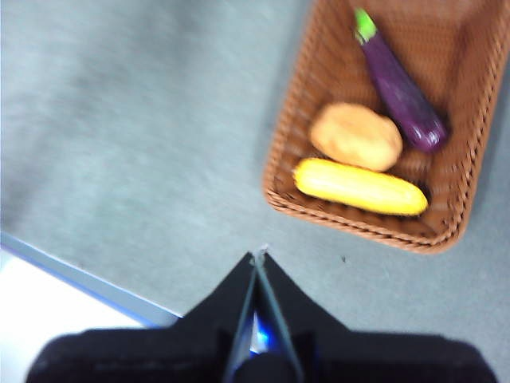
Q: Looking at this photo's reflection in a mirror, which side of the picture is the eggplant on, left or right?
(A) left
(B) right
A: (A)
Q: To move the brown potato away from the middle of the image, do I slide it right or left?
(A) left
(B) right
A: (B)
